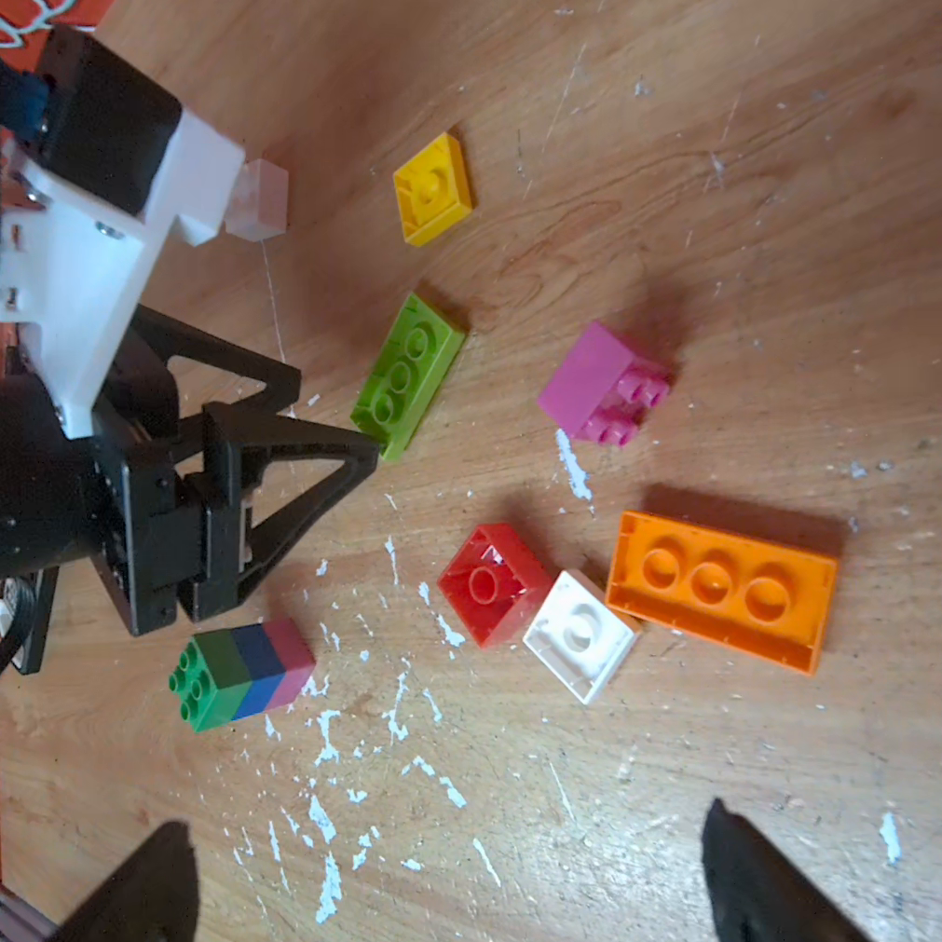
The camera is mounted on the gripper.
> Suppose the green lego brick at pixel (x=423, y=343) gets carried past the pink brick at pixel (x=609, y=386) to its far side. Would it go right or left across the image?
Right.
> From the camera's view, which side of the pink brick at pixel (x=609, y=386) faces away from the green lego brick at pixel (x=423, y=343), right or left, so a sideways reach there won't hit the green lego brick at pixel (x=423, y=343)?
Right.
